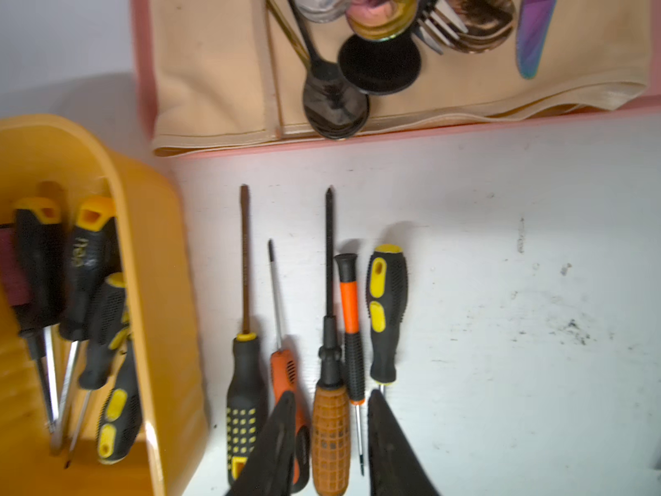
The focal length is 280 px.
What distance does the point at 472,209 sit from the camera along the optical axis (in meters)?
0.18

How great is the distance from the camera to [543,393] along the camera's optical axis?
18.7 centimetres

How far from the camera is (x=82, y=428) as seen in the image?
0.22 meters

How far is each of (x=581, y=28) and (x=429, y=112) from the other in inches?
3.85

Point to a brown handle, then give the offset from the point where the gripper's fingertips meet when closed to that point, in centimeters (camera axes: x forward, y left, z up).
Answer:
(331,425), offset (8.2, -0.1, -5.5)

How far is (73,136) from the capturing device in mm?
146

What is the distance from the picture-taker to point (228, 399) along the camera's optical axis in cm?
18.5

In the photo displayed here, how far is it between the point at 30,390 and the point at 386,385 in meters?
0.27

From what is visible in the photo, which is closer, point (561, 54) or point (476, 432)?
point (561, 54)

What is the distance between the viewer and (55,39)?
206mm

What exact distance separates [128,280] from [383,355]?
0.492 feet

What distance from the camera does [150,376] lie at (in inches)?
5.70

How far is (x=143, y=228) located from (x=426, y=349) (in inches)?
7.44

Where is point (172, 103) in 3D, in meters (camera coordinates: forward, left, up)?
(0.187, 0.108, 0.092)

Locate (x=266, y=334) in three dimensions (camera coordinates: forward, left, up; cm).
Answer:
(20.1, 4.6, -5.8)

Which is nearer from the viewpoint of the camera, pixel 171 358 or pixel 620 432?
pixel 171 358

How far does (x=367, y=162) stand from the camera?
18.9 centimetres
